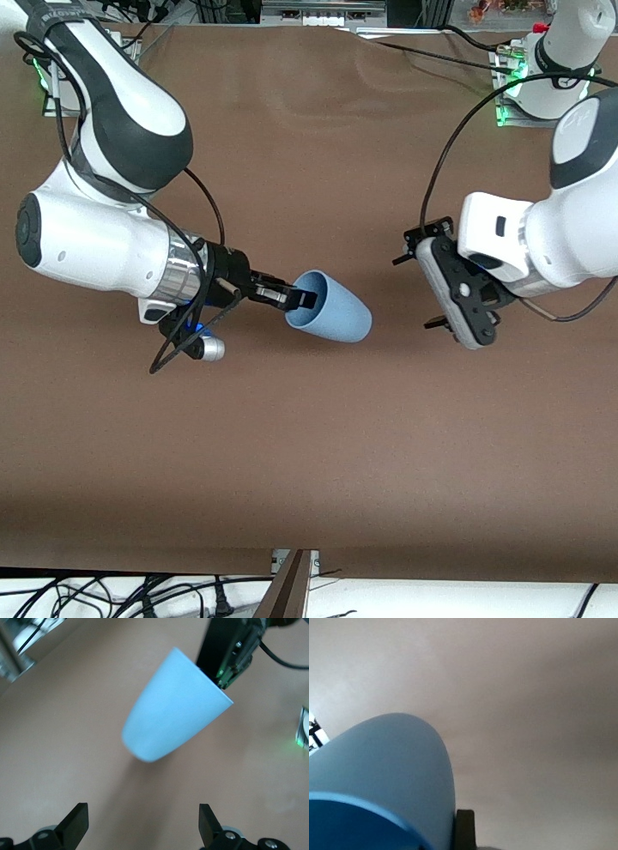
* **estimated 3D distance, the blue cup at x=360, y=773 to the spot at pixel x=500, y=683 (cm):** 46.3
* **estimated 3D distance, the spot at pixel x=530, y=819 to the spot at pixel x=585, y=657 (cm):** 36.3
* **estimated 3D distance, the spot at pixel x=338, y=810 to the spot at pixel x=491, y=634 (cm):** 39.5
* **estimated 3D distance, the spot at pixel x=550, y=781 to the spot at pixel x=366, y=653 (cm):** 46.4
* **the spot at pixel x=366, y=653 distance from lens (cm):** 79.9
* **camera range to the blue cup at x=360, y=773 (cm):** 12.2
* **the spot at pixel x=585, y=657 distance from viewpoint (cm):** 44.2
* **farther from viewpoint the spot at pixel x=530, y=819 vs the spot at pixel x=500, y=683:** spot at pixel x=530, y=819
